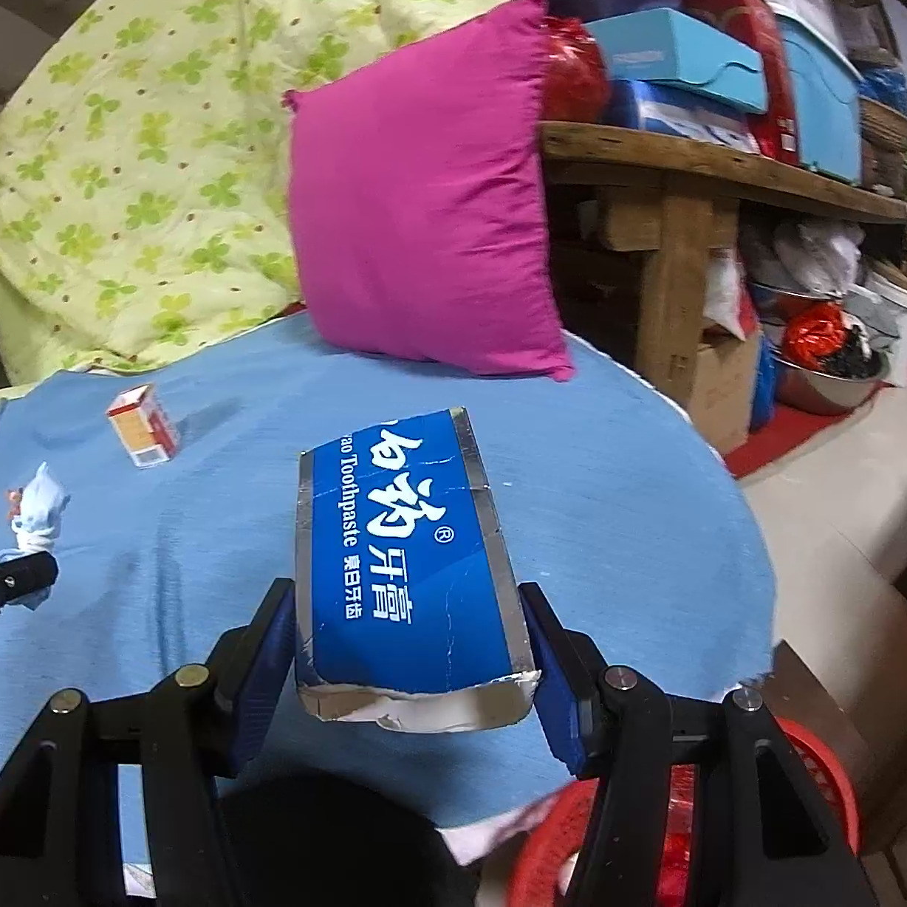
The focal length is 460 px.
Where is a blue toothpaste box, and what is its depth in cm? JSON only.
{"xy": [407, 601], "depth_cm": 10.1}
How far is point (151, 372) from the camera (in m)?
0.773
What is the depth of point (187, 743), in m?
0.055
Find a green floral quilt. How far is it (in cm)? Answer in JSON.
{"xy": [120, 204], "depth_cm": 80.7}
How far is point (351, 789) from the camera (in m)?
0.186
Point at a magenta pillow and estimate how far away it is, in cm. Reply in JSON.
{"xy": [419, 231], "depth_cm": 35.7}
